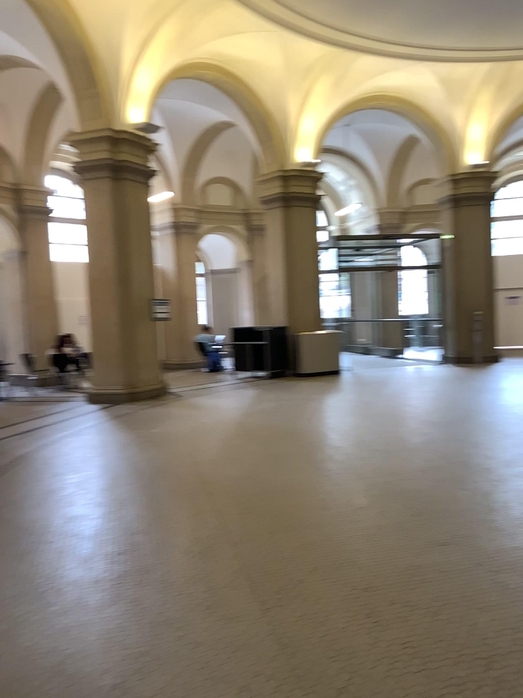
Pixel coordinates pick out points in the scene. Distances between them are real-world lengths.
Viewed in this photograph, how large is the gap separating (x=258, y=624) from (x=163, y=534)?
1.31 meters

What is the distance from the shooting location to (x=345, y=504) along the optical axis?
13.8 feet

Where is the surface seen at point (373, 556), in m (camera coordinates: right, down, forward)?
(0.63, 1.19, 3.31)

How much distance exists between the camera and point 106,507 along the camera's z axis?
14.3ft

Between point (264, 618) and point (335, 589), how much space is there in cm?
44

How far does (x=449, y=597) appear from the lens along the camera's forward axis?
9.27ft

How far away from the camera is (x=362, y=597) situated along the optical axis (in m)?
2.85

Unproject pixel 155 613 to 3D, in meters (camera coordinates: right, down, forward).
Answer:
(-0.52, 1.28, 2.79)

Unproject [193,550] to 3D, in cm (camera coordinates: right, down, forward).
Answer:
(-42, 123, 351)

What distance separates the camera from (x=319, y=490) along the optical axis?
4543 millimetres

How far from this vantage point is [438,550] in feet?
11.0

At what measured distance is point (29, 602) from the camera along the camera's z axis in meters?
2.95

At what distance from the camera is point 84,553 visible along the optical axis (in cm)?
355

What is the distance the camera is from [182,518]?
4078 mm
